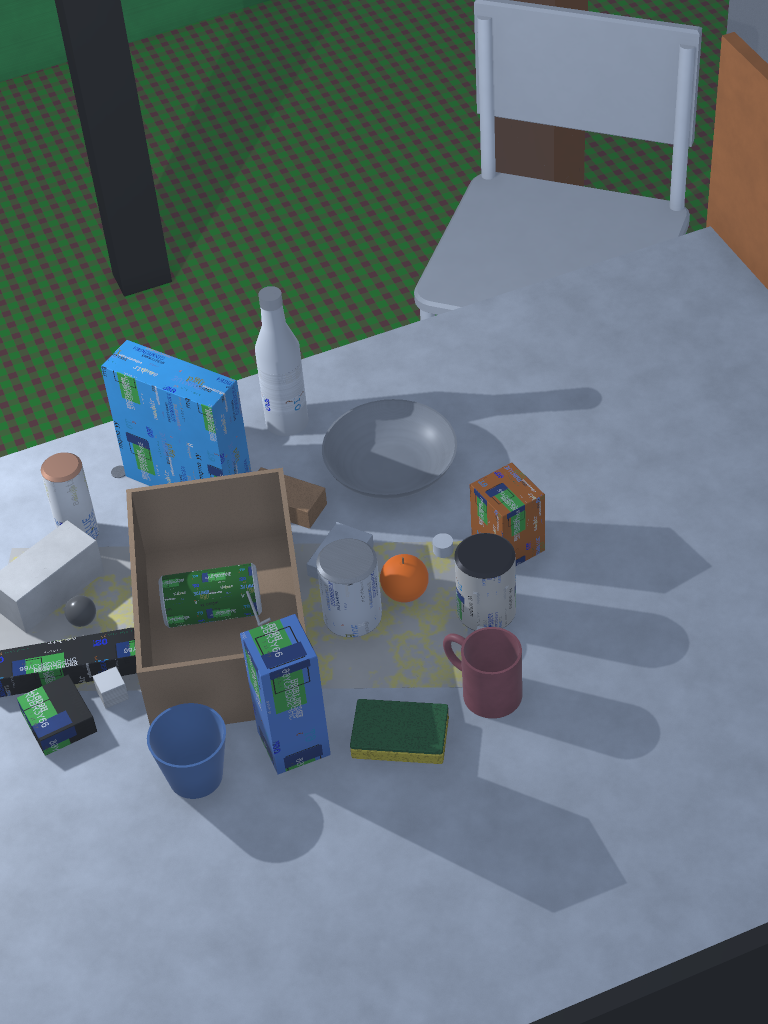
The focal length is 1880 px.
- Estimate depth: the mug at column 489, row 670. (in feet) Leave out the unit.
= 7.5
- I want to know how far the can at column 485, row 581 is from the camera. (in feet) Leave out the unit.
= 7.4
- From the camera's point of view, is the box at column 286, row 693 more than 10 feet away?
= No
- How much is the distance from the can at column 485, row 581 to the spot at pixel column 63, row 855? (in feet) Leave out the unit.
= 1.9
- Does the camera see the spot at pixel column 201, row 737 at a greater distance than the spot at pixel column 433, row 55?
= No
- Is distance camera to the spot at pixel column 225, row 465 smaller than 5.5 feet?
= No
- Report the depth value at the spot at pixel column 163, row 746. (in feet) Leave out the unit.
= 7.2
